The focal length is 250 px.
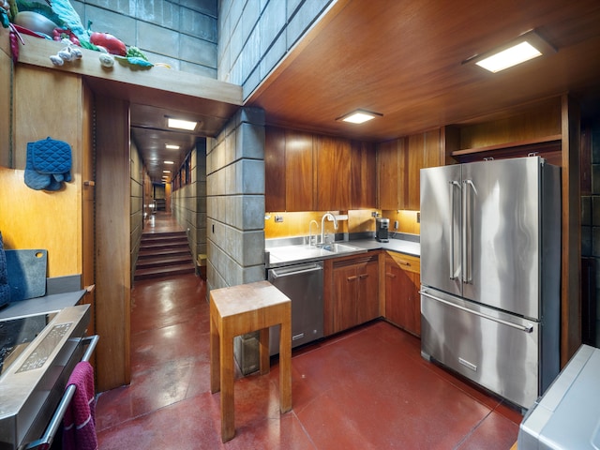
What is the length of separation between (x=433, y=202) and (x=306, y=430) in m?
2.08

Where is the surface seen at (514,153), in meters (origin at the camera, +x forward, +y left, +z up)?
(2.49, -2.10, 0.70)

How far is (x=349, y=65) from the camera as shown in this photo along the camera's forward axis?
1.53 meters

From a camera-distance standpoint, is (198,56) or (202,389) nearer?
(202,389)

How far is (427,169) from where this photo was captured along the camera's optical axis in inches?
93.0

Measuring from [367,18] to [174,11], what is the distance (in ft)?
11.7

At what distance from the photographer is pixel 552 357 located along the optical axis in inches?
73.6

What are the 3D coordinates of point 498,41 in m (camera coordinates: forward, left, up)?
(1.32, -1.03, 0.95)

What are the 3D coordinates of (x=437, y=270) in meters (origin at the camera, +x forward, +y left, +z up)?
(2.32, -1.26, -0.42)

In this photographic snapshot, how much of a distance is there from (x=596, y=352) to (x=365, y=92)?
6.31 feet

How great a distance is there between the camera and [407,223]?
142 inches

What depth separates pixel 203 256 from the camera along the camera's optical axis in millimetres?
4930

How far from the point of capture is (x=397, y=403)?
193cm

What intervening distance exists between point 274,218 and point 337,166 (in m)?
1.04

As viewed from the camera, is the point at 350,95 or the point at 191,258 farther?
the point at 191,258

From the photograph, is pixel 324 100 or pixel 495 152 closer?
pixel 324 100

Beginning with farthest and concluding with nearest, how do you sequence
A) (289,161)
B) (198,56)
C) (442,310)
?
(198,56), (289,161), (442,310)

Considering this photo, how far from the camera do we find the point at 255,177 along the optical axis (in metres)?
2.28

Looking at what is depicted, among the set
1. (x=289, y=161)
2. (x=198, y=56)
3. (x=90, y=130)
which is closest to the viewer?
(x=90, y=130)

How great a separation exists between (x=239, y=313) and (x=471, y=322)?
6.12 feet

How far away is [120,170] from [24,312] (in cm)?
116

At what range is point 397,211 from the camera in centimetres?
371

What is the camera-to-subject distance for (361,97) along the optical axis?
2.05 m
